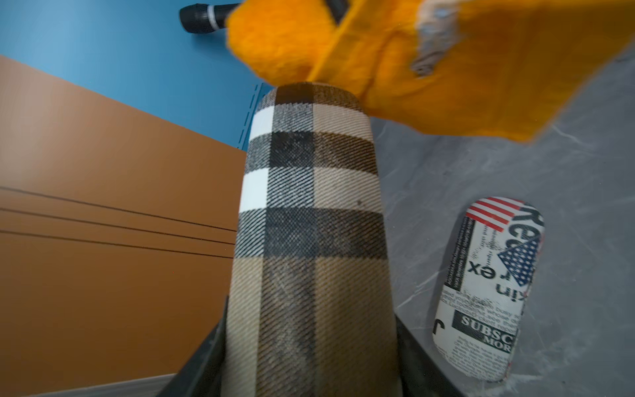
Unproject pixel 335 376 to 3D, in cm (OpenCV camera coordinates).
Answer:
(0.7, 4.9, 6.4)

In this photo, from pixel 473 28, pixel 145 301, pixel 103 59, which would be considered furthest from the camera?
pixel 145 301

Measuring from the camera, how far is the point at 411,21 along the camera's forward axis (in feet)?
0.314

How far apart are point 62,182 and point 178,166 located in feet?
0.632

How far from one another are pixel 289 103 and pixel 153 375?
776mm

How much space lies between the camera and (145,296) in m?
0.528

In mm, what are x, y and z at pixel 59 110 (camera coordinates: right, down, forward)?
(-453, -143, 399)

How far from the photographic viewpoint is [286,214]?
3.19 inches

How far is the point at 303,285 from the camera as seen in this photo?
0.233 feet

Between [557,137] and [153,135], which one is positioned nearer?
[557,137]

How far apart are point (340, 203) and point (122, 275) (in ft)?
2.038

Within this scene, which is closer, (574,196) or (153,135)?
(574,196)

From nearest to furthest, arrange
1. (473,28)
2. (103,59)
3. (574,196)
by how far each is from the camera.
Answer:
(473,28)
(574,196)
(103,59)

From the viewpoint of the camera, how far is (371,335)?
2.79 inches

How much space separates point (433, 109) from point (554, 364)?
230 mm

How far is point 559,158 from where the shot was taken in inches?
8.29

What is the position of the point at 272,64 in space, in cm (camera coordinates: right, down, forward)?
(-2.1, -6.6, 11.9)

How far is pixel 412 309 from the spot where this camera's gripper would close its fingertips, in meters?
0.246

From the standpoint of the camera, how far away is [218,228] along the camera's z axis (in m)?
0.589

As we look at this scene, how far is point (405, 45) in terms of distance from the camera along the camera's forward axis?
0.343ft

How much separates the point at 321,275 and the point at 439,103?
4.30 inches

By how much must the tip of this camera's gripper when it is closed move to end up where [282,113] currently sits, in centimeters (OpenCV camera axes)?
(-1.4, -8.6, 0.9)

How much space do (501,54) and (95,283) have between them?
702 mm

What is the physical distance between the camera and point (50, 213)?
1.374 ft

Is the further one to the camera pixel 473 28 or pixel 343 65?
pixel 343 65

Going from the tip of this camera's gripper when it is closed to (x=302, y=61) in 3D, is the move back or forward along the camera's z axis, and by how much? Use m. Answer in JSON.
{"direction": "forward", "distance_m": 0.024}

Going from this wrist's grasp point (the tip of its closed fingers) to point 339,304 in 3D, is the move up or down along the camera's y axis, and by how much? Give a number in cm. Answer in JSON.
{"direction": "up", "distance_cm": 1.8}
